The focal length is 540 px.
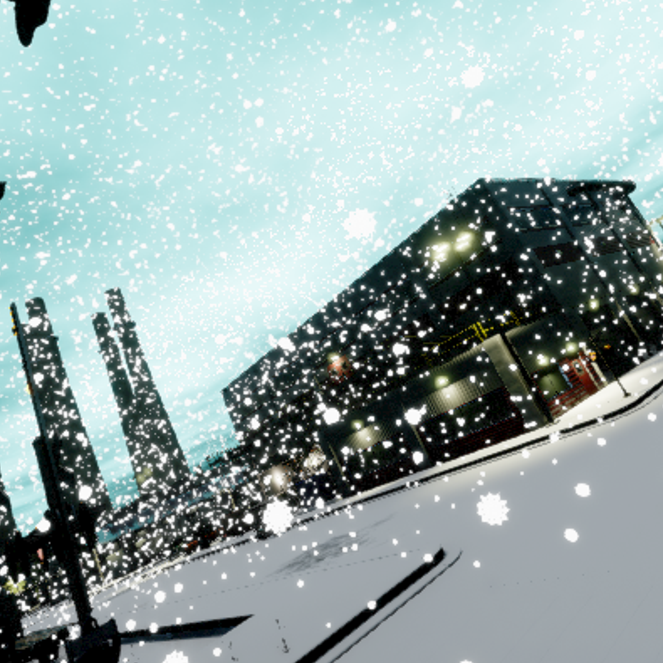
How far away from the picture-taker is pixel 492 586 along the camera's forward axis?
1006 cm

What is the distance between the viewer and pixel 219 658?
12.5m

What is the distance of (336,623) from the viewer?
10954mm

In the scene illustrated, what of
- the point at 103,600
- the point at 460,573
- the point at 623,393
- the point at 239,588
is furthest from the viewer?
the point at 103,600

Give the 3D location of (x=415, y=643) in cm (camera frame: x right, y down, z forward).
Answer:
(131, 490, 914)

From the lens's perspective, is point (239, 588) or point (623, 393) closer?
point (239, 588)

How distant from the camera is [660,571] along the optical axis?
7.76 metres

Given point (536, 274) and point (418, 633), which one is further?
point (536, 274)

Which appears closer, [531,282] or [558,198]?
[531,282]

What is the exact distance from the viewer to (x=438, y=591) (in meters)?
11.1

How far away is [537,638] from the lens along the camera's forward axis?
7.48 m

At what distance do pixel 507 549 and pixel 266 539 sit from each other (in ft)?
97.4

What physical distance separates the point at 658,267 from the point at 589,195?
29.5 feet

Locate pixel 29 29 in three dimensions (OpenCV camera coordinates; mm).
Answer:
(-3193, -3196, 5249)

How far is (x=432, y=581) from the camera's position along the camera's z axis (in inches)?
469

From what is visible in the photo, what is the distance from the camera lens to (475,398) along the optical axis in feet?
98.0

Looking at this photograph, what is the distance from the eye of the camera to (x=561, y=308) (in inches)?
1317

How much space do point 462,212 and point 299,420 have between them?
1078 inches

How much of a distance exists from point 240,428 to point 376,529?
43088 mm

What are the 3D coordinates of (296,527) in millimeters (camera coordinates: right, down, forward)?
(-2447, 12881, 37236)

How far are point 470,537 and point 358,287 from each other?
32.7 meters

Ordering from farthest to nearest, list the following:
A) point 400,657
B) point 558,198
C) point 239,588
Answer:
point 558,198 > point 239,588 > point 400,657

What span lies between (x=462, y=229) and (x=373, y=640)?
3117 centimetres
